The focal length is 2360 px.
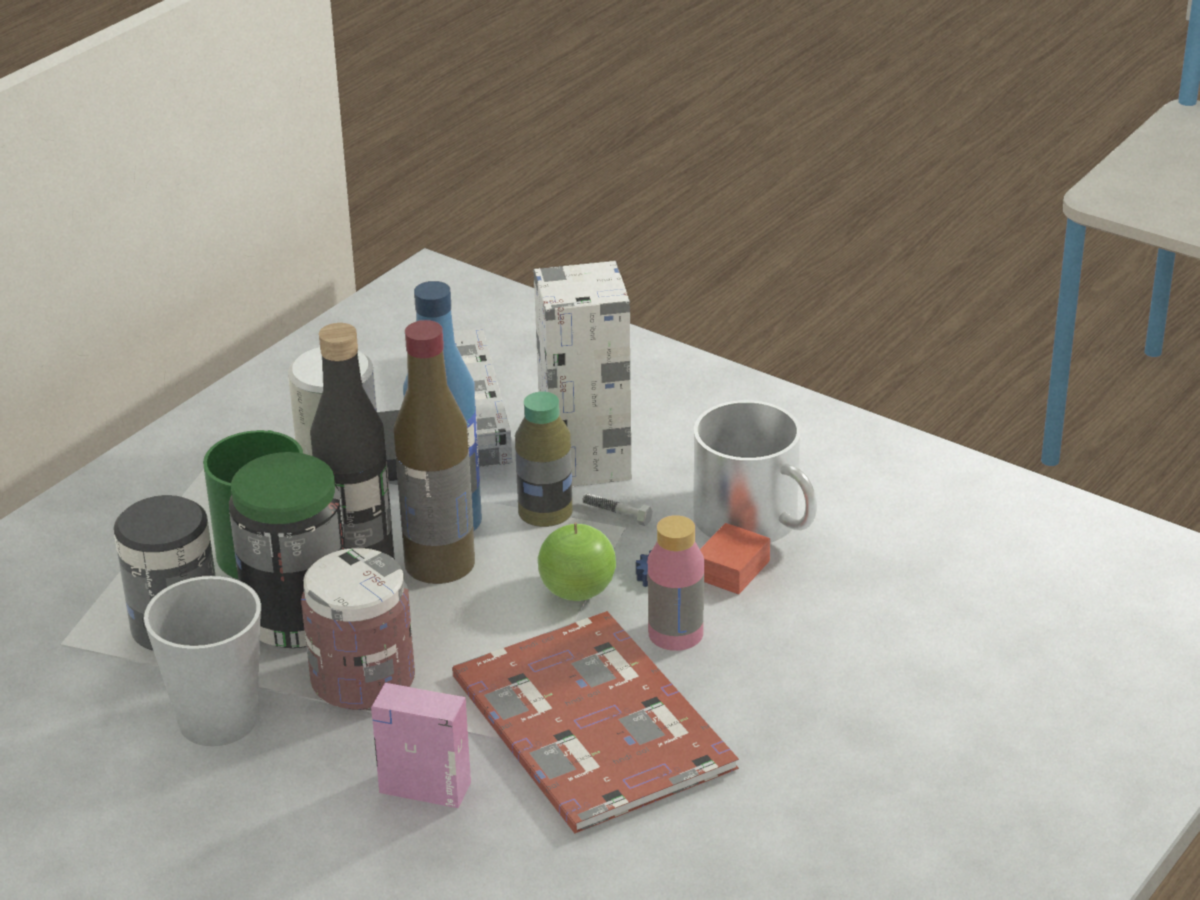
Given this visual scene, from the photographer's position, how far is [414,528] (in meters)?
1.944

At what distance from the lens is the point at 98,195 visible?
7.188ft

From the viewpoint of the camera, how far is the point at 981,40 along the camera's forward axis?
4932 millimetres

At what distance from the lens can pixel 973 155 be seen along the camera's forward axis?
14.795 ft

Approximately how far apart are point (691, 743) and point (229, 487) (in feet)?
1.447

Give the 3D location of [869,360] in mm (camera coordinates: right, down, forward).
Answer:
(448, -149, 3917)

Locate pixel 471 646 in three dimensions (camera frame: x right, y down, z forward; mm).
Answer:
(-104, 159, 1903)

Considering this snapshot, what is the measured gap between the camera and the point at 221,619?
1.826 m

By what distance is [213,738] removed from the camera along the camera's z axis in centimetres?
180.6

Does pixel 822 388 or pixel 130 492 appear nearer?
pixel 130 492

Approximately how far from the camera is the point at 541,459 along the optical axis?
1.994 metres

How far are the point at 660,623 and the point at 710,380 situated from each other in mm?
399

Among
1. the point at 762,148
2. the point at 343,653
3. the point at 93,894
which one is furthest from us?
the point at 762,148

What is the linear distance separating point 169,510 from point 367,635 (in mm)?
208

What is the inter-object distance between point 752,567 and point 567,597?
6.25 inches

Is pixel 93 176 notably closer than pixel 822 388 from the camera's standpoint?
Yes

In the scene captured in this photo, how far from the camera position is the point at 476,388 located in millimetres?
2154

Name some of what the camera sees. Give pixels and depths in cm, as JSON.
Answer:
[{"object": "block", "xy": [734, 558], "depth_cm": 195.5}, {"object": "can", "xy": [160, 552], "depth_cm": 184.0}]
